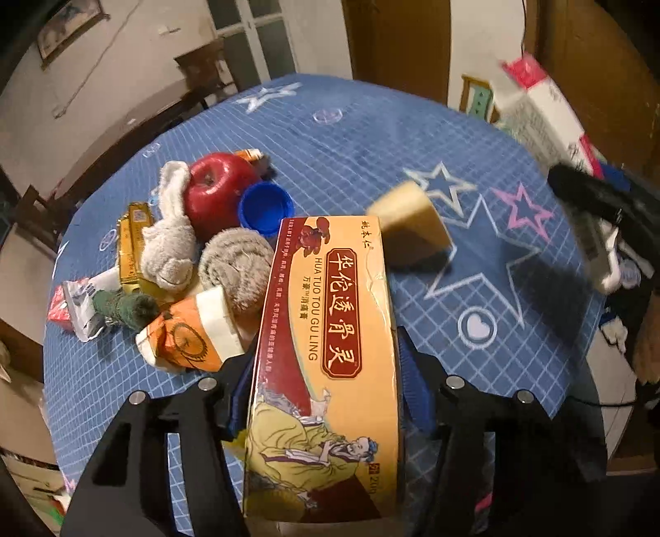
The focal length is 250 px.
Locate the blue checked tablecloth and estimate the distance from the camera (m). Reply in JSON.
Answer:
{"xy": [371, 136], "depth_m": 0.291}

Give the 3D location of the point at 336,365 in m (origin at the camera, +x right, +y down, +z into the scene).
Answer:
(0.002, 0.032, 0.086)

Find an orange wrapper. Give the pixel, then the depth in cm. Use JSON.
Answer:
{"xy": [190, 331], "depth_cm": 13.2}

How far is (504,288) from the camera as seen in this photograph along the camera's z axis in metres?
0.164

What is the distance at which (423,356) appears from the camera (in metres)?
0.090

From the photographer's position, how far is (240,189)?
0.189 metres

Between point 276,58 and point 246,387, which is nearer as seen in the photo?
point 246,387

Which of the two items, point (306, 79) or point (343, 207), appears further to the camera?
point (306, 79)

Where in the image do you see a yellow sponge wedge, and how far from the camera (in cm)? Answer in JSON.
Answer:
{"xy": [413, 227], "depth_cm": 15.2}

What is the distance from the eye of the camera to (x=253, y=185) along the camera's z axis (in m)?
0.185

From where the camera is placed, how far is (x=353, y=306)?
100 mm

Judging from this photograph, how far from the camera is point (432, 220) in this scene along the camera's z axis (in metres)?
0.147

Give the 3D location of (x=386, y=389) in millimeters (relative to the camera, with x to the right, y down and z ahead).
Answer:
(19, 39, 80)

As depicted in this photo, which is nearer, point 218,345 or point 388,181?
point 218,345

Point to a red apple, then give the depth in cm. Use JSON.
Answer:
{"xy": [221, 186], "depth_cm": 18.1}

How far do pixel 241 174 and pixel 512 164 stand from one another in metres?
0.308

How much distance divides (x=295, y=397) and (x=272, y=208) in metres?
0.156

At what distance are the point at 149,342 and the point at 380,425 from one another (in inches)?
5.91

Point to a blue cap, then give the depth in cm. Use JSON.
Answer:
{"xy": [266, 207], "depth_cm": 19.4}

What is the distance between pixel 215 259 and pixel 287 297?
0.074 m

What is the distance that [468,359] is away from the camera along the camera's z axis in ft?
0.471

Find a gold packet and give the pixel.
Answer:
[132,240]

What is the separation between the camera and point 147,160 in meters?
0.398
